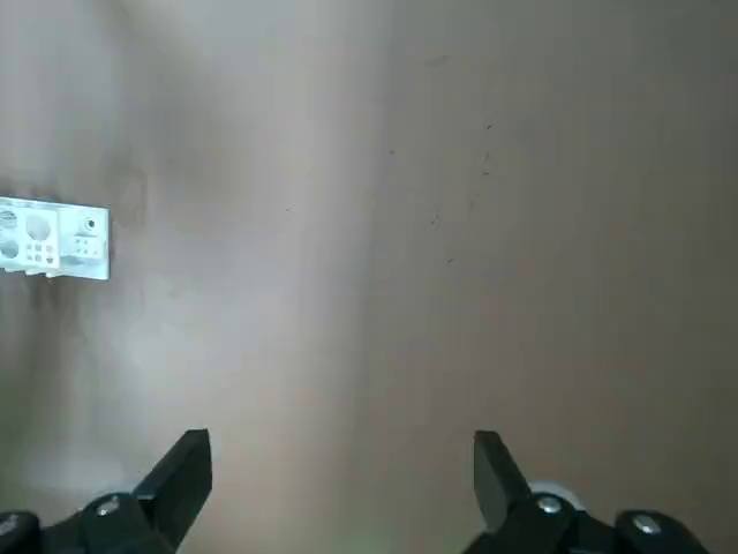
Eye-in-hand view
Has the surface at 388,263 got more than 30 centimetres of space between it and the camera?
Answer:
Yes.
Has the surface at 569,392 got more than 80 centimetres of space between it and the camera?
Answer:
No.
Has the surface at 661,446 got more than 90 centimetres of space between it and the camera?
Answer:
No.
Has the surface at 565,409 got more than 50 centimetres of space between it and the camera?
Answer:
Yes.
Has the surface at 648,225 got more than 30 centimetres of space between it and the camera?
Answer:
Yes.
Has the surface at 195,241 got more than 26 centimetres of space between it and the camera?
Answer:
Yes.
